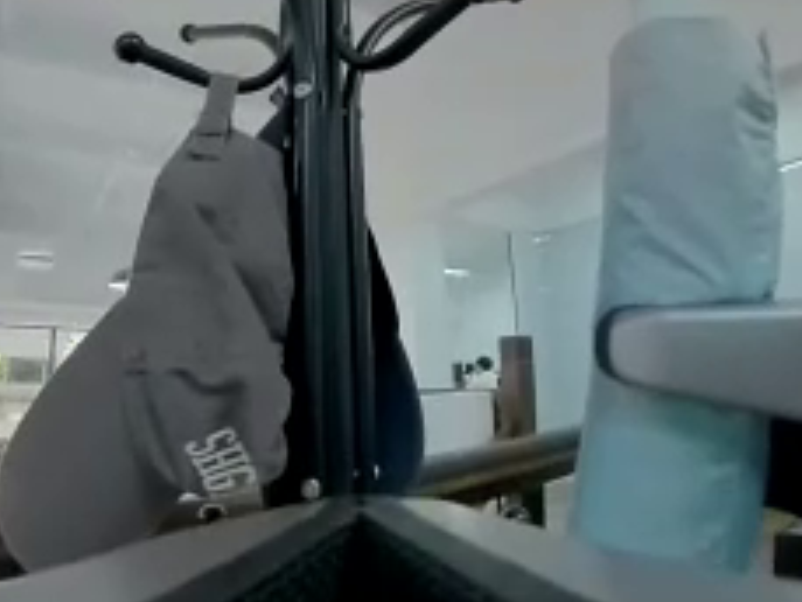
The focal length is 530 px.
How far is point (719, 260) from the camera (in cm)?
14.4
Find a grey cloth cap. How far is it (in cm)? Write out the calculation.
Location: (166, 404)
Opposite edges: (110, 314), (284, 411)
Apparent size = √((284 - 110)² + (411 - 314)²) = 199 px
True size ≈ 9.3 cm
Depth = focal length · true size / apparent size = 530 · 9.3 / 199 = 24.8 cm
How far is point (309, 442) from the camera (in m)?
0.282
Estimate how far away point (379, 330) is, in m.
0.388
